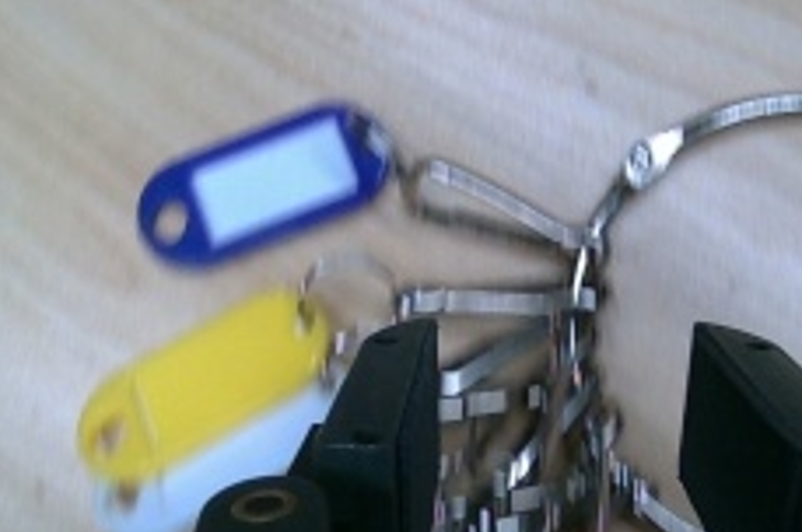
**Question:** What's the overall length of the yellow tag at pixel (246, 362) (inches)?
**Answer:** Best guess, 1.9 in.

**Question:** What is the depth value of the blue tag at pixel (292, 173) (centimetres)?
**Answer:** The blue tag at pixel (292, 173) sits about 13.9 cm away.

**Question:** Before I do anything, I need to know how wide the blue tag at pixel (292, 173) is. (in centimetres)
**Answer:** Somewhere near 2.0 cm.

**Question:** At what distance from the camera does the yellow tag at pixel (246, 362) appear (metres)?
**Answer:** 0.132 m or so.

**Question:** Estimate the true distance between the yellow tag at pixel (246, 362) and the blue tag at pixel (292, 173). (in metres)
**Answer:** ~0.036 m

